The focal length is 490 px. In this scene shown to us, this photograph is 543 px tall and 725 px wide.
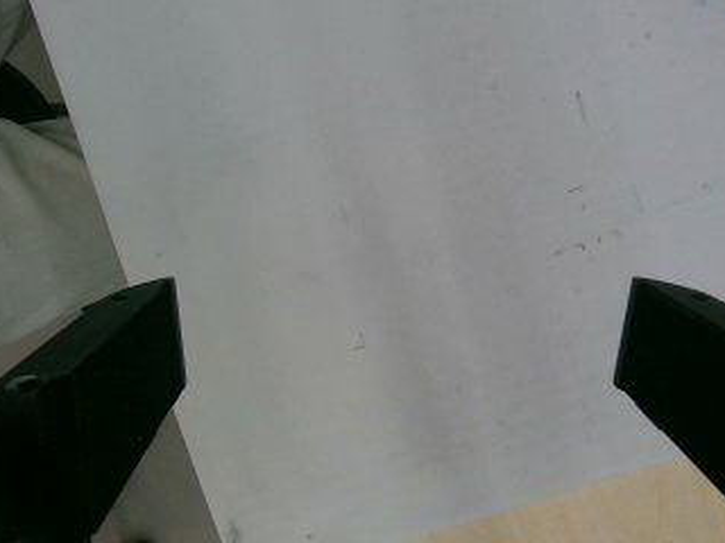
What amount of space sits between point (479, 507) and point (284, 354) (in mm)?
123

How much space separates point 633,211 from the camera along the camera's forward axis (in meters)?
0.237

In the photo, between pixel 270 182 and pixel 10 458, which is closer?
pixel 10 458

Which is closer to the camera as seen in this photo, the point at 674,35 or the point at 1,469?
the point at 1,469

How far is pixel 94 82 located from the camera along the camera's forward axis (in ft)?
0.778

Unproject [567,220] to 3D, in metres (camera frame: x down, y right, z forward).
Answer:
(-0.025, 0.098, 0.237)

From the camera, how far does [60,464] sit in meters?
0.061

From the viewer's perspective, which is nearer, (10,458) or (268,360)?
(10,458)

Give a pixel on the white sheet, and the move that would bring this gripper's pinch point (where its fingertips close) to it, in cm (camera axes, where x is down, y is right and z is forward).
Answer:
(386, 227), offset (-2.8, 0.4, 12.6)

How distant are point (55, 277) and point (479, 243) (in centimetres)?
32.5

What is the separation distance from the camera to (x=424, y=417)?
0.242 meters

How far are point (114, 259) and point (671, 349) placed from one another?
0.392 m

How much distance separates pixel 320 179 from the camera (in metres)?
0.238

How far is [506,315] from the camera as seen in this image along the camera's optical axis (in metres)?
0.239

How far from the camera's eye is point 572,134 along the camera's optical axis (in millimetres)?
235

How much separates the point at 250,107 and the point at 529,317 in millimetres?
169

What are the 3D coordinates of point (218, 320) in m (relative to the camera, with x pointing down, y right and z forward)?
(0.024, -0.071, 0.241)

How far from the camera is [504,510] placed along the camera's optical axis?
0.799 feet
